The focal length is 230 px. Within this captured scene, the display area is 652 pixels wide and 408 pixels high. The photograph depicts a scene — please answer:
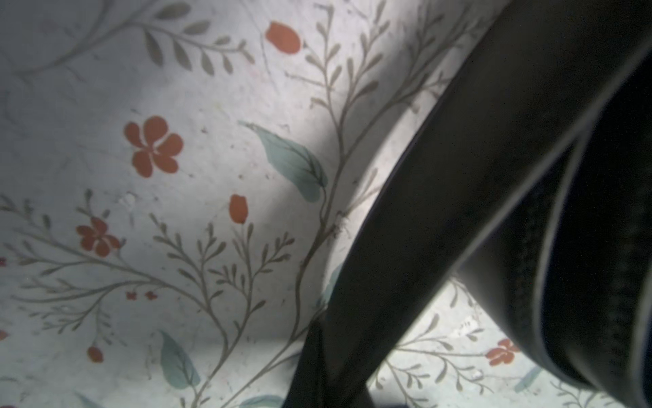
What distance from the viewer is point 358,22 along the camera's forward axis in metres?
0.063

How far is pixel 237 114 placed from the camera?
67mm

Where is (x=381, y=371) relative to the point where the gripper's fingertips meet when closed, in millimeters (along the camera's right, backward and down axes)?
(26, -13, 24)

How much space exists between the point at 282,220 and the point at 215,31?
54 millimetres

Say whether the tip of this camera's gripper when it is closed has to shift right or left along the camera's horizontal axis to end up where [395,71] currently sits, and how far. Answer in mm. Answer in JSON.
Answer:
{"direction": "right", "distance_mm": 20}

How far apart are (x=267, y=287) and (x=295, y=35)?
3.07 inches

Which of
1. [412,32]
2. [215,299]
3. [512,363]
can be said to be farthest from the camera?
[512,363]

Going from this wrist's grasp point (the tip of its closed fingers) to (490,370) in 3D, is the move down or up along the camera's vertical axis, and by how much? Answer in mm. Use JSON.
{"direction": "down", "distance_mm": 28}

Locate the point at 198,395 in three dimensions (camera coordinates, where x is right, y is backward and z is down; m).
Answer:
(-0.057, -0.102, 0.080)

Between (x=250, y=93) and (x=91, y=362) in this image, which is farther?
(x=91, y=362)

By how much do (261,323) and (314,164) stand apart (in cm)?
6.4

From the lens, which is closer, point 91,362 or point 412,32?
point 412,32

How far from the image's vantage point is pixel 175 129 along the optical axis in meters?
0.067

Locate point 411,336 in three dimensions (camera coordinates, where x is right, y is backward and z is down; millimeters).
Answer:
(38, -103, 56)

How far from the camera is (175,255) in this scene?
0.261 feet

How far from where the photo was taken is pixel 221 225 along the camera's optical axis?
0.255 feet

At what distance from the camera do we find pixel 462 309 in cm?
10.1

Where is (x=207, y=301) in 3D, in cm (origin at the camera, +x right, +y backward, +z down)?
(-4.5, -8.7, 3.5)

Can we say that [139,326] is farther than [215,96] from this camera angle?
Yes

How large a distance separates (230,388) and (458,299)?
0.108 m

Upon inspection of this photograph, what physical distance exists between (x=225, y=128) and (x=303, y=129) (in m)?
0.023

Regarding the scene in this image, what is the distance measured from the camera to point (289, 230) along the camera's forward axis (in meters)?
0.081

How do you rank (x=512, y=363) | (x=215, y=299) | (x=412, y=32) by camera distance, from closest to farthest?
(x=412, y=32) < (x=215, y=299) < (x=512, y=363)

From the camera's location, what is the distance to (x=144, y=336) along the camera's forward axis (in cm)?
8.9

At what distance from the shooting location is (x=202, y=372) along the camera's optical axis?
0.098 metres

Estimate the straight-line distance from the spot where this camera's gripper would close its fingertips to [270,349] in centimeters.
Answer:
2.5

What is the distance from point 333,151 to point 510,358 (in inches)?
5.21
